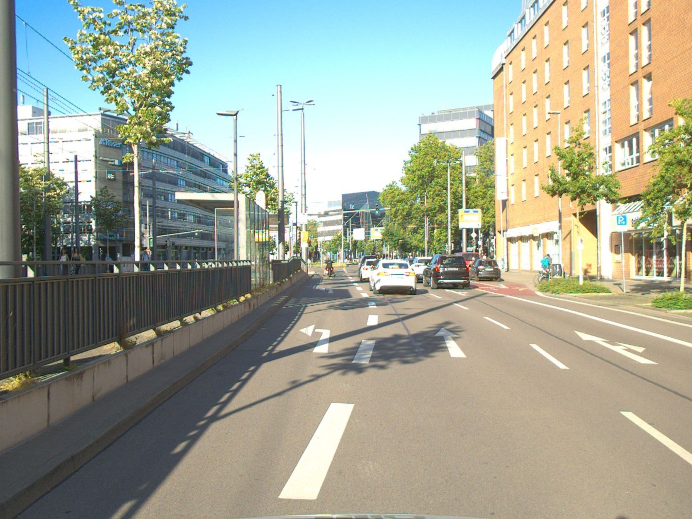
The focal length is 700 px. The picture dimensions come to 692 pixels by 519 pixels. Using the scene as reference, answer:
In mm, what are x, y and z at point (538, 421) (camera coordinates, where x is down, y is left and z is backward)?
(1488, -1852, -6765)

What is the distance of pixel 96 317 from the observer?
7.10m

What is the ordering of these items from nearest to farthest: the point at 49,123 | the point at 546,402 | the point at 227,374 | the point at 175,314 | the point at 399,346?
the point at 546,402 → the point at 227,374 → the point at 175,314 → the point at 399,346 → the point at 49,123

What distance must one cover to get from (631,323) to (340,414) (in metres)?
13.1

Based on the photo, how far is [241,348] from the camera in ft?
38.7

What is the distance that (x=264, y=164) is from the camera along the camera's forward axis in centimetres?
3190

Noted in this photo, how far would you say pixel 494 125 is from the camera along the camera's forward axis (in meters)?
73.8

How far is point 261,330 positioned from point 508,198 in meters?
56.5

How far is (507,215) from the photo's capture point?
68.2m

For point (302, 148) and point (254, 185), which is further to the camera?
point (302, 148)

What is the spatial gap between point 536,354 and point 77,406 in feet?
25.5

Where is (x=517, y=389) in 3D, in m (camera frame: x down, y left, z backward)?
(1.50, -2.07, -8.48)

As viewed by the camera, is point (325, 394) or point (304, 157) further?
point (304, 157)

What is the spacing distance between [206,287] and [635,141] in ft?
121

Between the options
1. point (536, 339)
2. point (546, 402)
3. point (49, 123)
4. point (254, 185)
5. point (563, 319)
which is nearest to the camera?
point (546, 402)

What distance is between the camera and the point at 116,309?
7.76 meters

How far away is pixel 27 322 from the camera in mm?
5642

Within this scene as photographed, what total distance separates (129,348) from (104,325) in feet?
2.07

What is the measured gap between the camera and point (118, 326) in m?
7.76

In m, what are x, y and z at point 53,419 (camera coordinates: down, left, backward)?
(1.26, 2.41, -5.73)

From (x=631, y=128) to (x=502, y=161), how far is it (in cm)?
2810

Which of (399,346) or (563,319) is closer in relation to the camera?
(399,346)

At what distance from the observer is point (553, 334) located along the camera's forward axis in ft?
48.6
